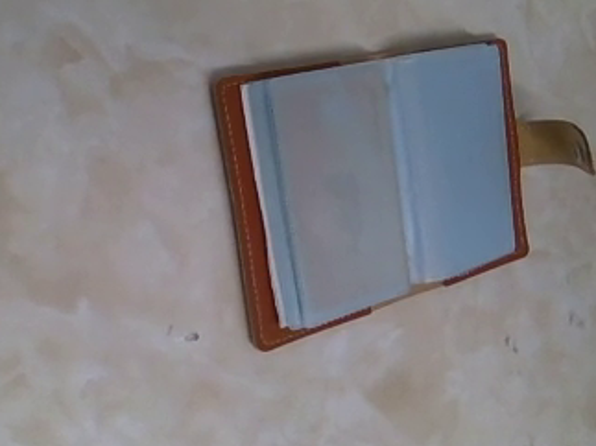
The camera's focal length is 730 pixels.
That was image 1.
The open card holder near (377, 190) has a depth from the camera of 298 mm.
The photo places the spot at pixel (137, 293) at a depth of 248 mm.
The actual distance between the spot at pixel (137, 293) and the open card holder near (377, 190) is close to 107 mm.
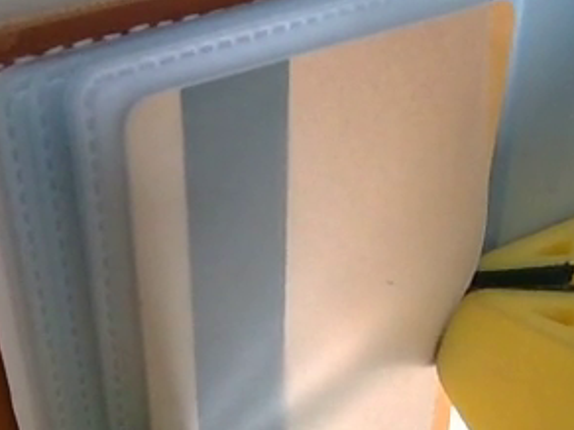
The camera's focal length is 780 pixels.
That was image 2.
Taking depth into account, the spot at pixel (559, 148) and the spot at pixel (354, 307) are 46 mm apart.
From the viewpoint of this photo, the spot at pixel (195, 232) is 77 mm away.
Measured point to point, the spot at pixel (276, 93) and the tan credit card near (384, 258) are 31 mm apart.
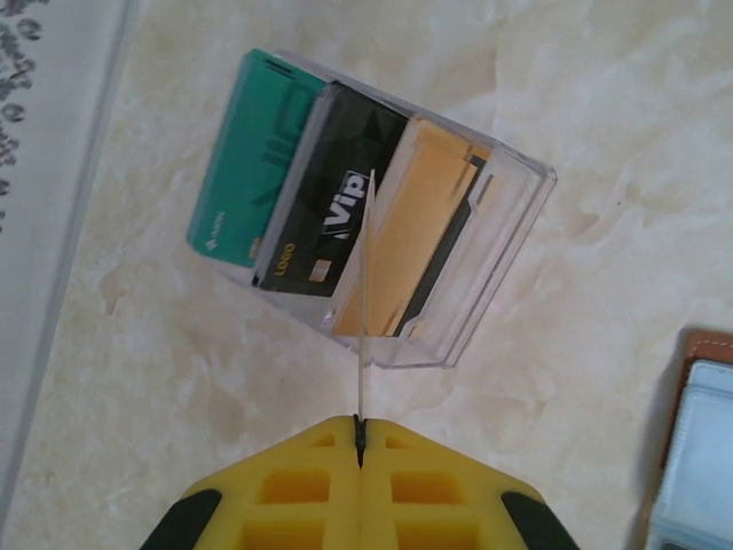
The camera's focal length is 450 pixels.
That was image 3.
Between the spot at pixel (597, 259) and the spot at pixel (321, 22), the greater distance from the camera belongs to the spot at pixel (321, 22).
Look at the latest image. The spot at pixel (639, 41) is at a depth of 179 mm.
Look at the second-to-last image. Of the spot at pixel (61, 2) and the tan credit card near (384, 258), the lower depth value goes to the spot at pixel (61, 2).
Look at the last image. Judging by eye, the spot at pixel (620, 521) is 195 mm from the camera.
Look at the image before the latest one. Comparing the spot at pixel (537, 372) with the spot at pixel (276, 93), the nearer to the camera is the spot at pixel (276, 93).
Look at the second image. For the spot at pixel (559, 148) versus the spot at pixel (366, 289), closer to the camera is the spot at pixel (366, 289).
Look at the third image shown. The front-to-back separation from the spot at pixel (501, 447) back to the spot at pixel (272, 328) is 62 mm.
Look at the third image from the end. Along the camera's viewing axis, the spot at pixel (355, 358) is 311 mm out.
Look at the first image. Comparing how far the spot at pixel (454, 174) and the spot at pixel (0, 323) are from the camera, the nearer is the spot at pixel (0, 323).
